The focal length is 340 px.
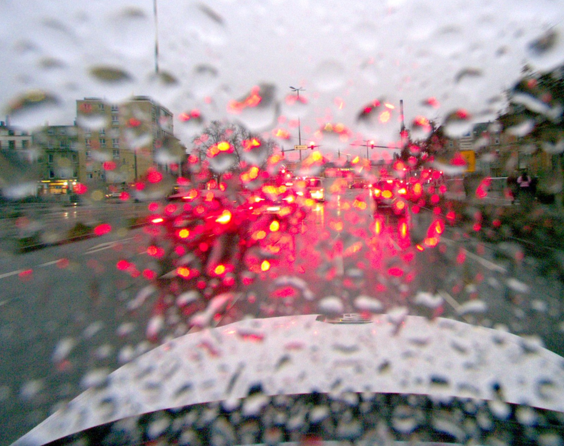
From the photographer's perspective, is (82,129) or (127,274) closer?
(127,274)

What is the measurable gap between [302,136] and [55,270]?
110 feet

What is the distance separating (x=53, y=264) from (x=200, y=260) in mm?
2990

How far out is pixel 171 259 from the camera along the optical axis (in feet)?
23.1

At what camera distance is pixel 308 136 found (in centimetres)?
3840

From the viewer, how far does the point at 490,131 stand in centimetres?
1239

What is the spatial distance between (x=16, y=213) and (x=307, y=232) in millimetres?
24616

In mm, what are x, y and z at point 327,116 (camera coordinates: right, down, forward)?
(5336, -11893, 37572)

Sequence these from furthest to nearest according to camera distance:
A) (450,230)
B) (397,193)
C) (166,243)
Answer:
(397,193)
(450,230)
(166,243)

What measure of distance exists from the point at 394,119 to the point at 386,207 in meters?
6.13

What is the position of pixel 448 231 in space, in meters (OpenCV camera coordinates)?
(7.01, 0.40, 13.58)

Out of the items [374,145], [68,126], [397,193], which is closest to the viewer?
[397,193]

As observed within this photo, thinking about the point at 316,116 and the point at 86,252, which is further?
the point at 316,116

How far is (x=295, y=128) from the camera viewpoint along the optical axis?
3830 centimetres

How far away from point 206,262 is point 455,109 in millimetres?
11473

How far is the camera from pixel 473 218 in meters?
11.3

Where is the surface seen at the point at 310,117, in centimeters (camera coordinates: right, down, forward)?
(339, -1177, 3789)

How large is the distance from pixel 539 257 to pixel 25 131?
340 feet

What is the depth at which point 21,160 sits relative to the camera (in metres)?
87.8

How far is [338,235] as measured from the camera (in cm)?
1015

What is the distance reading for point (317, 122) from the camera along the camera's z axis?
1490 inches

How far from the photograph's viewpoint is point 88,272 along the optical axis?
22.9 feet

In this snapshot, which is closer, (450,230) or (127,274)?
(127,274)
